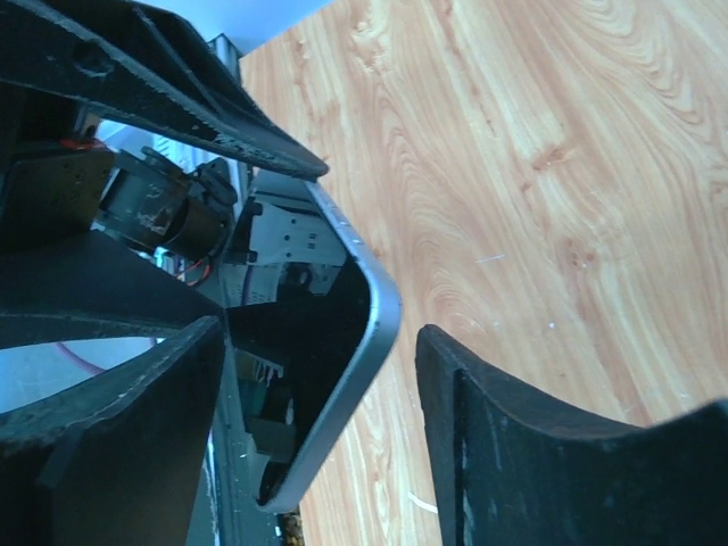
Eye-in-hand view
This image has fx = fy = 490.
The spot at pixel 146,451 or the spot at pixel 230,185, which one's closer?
The spot at pixel 146,451.
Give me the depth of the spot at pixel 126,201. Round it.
41 cm.
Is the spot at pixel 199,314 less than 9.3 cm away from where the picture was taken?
No.
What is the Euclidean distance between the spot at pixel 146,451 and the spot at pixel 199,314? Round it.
11 cm.
